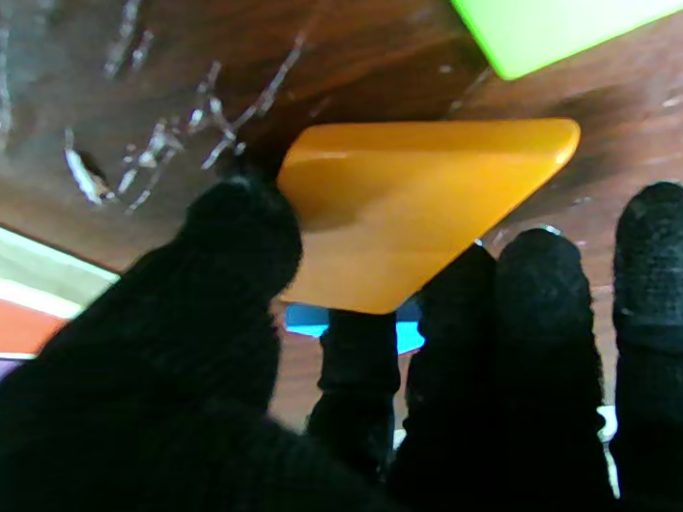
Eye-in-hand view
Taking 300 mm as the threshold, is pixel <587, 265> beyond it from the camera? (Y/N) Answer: N
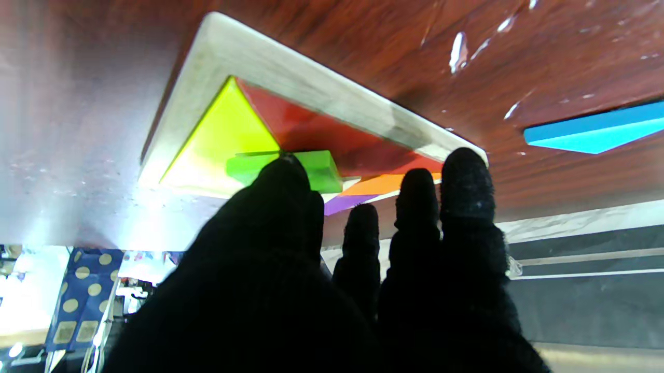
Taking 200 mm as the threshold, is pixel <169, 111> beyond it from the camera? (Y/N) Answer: N
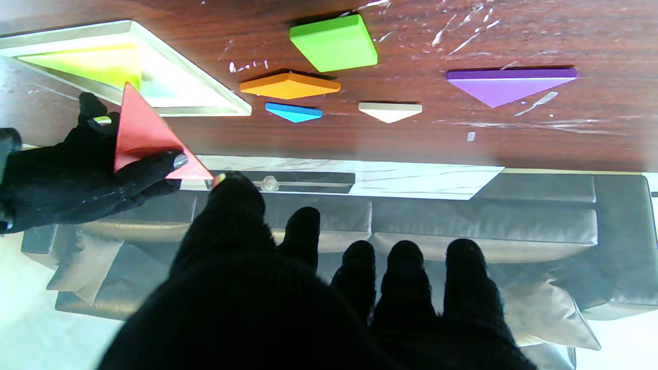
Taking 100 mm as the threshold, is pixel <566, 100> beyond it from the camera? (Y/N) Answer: Y
